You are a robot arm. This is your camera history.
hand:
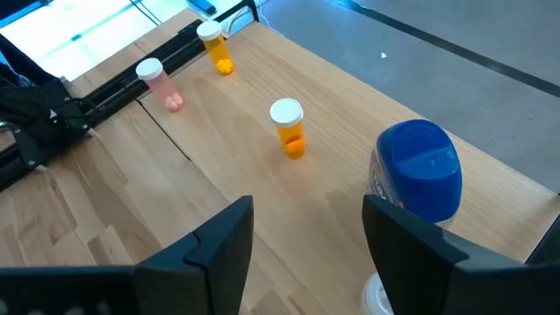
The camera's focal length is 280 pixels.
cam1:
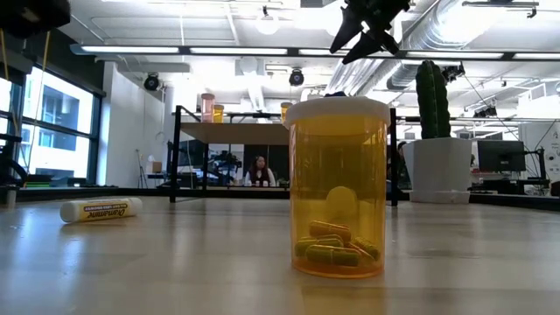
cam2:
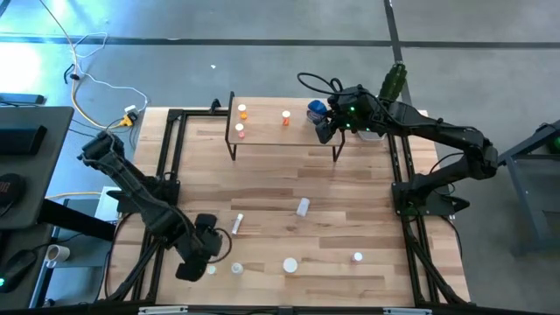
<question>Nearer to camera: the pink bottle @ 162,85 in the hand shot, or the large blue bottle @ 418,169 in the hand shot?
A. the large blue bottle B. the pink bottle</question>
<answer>A</answer>
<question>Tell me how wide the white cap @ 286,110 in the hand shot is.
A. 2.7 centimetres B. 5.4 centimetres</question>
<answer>A</answer>
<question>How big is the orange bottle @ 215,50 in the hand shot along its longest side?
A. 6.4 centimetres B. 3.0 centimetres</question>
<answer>A</answer>
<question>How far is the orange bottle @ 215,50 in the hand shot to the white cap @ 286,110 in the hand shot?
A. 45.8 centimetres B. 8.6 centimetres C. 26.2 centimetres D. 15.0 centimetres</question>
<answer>D</answer>
